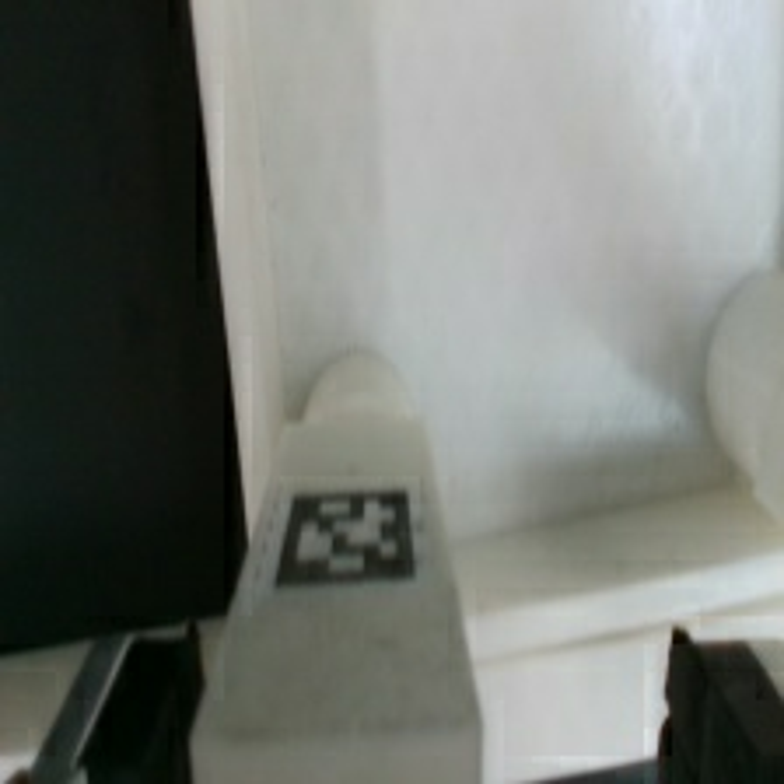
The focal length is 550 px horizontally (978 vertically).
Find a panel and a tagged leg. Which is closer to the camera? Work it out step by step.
Panel: at (526, 316), depth ≈ 15.3 cm
Tagged leg: at (351, 561), depth ≈ 8.4 cm
Compare the depths: 8.4 < 15.3
Closer to the camera: tagged leg
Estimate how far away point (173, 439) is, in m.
0.154
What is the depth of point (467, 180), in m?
0.146
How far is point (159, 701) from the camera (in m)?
0.073
